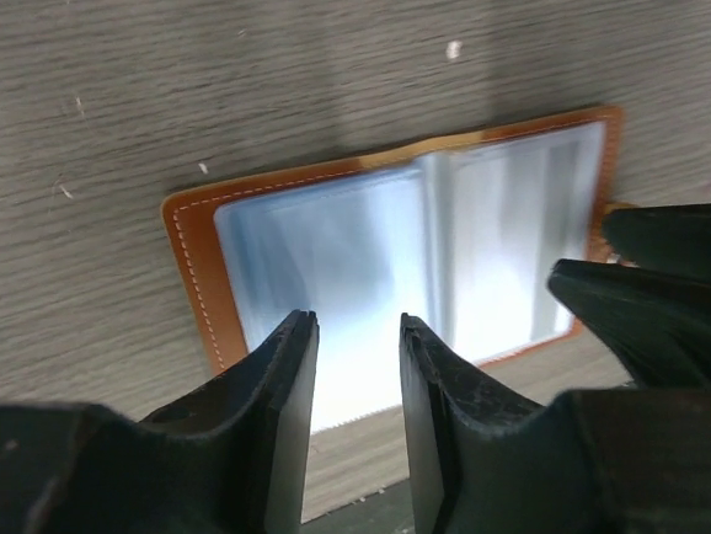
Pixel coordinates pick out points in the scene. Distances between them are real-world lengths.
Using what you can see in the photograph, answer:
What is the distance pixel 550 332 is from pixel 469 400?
146mm

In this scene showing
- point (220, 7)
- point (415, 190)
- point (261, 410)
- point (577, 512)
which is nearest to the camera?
point (577, 512)

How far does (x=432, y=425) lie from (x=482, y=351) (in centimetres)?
13.6

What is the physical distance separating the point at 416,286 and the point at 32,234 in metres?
0.115

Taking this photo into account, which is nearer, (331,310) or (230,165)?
(230,165)

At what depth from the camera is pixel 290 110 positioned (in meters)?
0.134

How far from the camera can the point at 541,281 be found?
191mm

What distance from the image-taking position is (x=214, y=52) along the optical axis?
12.1 centimetres

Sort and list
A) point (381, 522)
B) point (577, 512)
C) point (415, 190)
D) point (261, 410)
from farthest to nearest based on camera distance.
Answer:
1. point (381, 522)
2. point (415, 190)
3. point (261, 410)
4. point (577, 512)

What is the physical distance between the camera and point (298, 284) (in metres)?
0.155

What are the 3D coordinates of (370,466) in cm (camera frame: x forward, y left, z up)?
(22.2, -0.7, -9.2)

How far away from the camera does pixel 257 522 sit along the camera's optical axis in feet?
0.218

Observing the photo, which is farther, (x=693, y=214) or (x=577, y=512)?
(x=693, y=214)

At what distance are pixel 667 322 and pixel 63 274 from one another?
159 millimetres

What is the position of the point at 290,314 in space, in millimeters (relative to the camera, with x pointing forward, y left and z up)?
(144, 19, -14)

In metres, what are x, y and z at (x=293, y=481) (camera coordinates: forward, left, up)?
(0.094, 0.012, -0.042)

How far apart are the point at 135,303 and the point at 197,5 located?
8.4 centimetres

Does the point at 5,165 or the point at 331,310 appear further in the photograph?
the point at 331,310

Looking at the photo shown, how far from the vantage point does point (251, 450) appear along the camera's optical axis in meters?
0.060

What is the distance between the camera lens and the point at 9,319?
134 mm

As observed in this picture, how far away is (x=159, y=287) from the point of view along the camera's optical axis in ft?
0.476

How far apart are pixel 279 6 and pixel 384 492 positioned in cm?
21.2

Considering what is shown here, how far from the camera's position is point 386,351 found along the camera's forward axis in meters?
0.182
